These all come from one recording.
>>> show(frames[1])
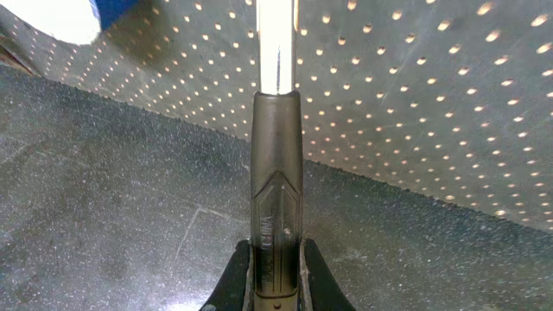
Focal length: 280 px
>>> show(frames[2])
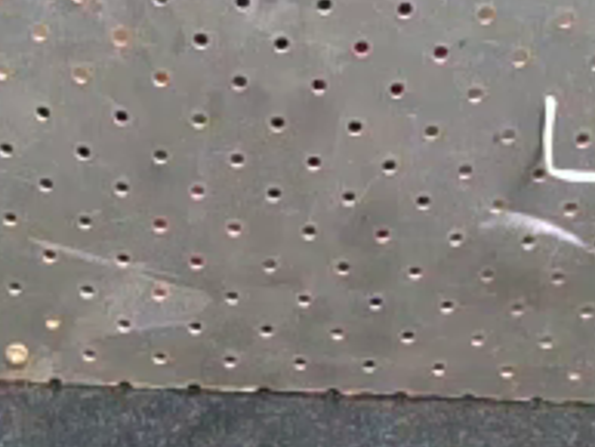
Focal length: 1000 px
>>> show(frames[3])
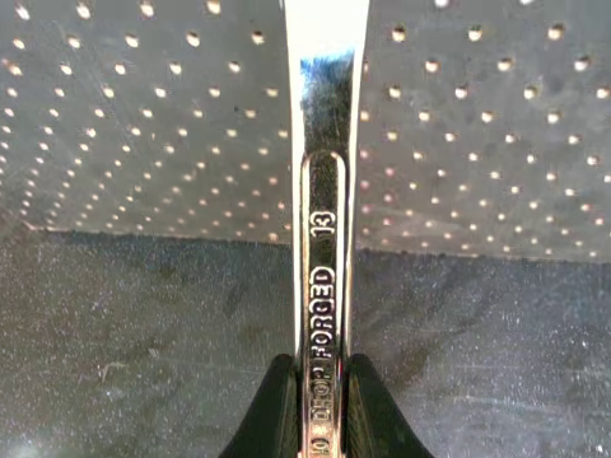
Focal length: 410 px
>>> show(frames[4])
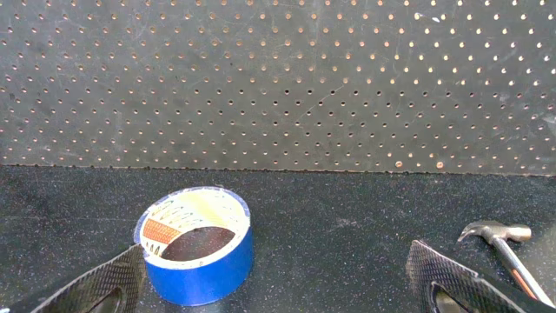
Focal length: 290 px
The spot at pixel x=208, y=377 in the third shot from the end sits 37.4 centimeters from the camera.
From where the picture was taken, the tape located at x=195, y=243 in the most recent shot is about 27.3 centimeters away.
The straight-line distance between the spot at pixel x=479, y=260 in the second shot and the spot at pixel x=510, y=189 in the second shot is 2.8 centimeters.
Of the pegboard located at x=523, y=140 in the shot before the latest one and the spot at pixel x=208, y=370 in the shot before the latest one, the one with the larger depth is the spot at pixel x=208, y=370 in the shot before the latest one.
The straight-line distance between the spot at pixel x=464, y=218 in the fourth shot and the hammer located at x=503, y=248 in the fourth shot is 5.2 centimeters.
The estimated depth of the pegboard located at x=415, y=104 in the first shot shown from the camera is 21.0 centimeters.
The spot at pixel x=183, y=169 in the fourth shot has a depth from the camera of 37.7 centimeters.
